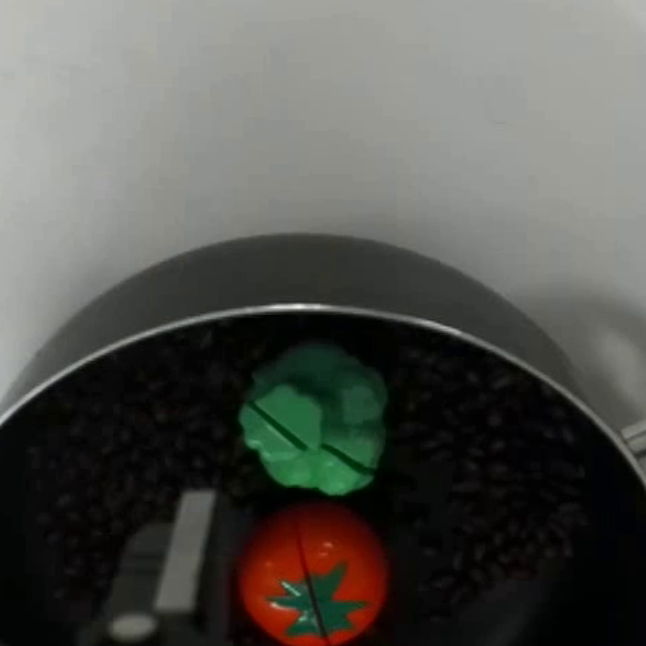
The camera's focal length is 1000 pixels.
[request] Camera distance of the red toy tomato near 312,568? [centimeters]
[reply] Roughly 37.5 cm from the viewpoint.
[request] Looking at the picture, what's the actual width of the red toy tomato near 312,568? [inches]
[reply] About 2.3 in, judging by the image.
